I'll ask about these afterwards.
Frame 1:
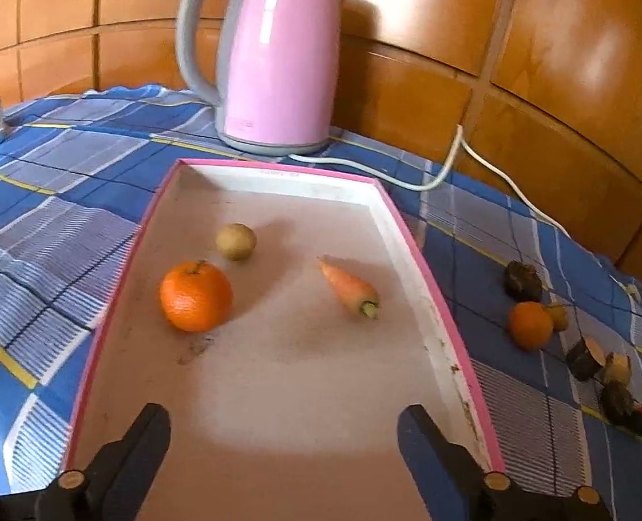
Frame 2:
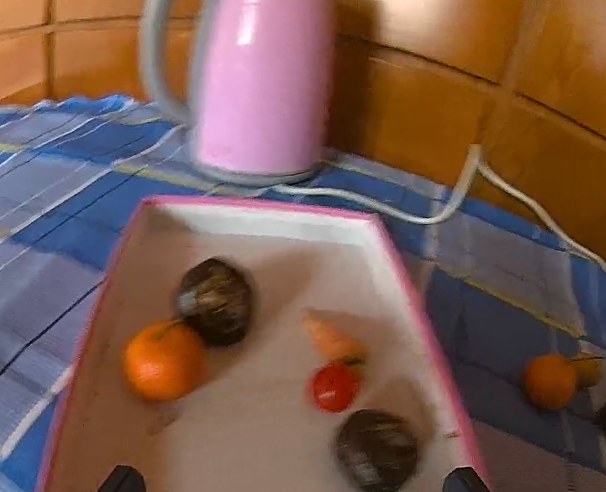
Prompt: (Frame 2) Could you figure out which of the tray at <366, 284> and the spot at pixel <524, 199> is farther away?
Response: spot at pixel <524, 199>

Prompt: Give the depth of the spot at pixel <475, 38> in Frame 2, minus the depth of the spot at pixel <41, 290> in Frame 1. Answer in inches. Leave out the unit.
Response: 11.4

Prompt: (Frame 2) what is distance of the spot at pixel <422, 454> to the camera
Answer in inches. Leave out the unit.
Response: 7.8

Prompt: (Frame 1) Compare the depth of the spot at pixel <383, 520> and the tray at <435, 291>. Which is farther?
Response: tray at <435, 291>

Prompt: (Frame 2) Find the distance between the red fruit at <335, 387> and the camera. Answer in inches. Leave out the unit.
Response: 8.0

